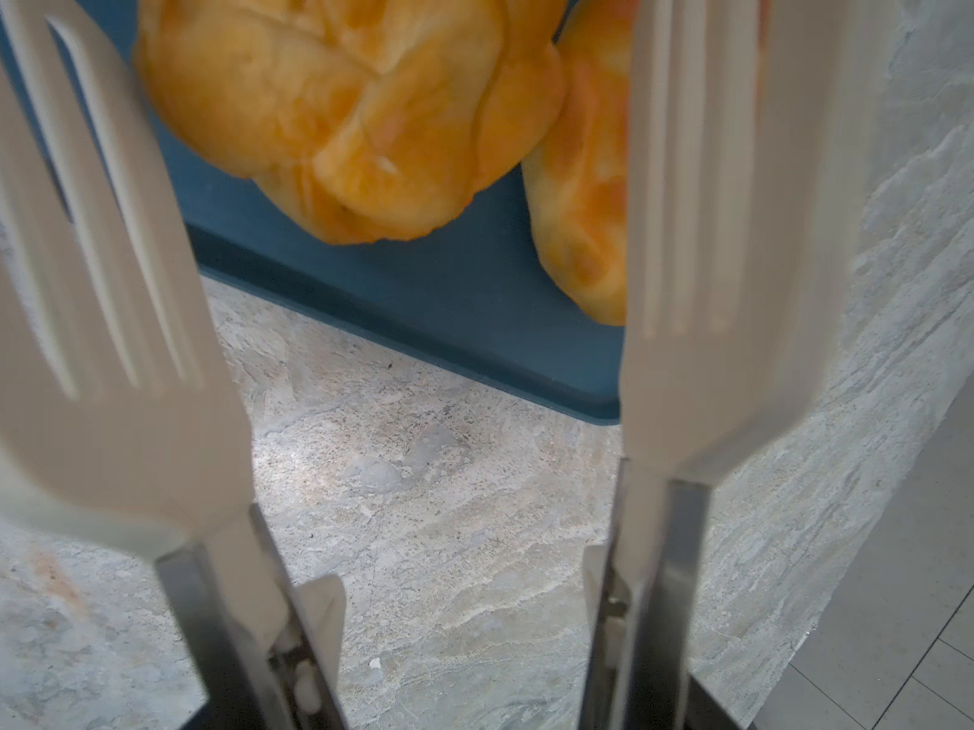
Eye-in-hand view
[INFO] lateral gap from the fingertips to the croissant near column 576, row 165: right 3.8cm
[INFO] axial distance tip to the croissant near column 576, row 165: 7.1cm
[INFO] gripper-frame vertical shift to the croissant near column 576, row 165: up 8.9cm
